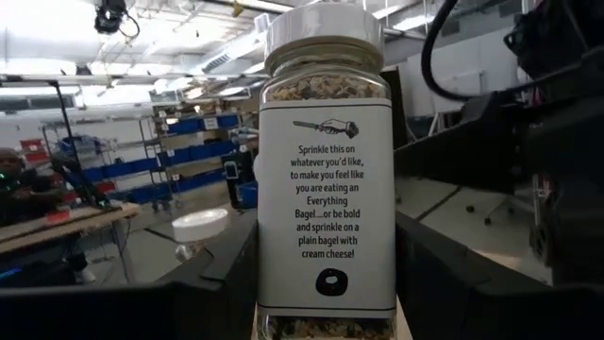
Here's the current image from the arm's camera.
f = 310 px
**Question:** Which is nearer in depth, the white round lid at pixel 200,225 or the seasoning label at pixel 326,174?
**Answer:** It's the seasoning label.

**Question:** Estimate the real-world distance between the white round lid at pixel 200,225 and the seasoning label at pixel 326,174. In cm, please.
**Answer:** Somewhere around 16.8 cm.

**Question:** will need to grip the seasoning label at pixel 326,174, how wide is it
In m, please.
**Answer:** Probably around 0.040 m.

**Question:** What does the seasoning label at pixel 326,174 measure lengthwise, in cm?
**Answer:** My estimate is 6.3 cm.

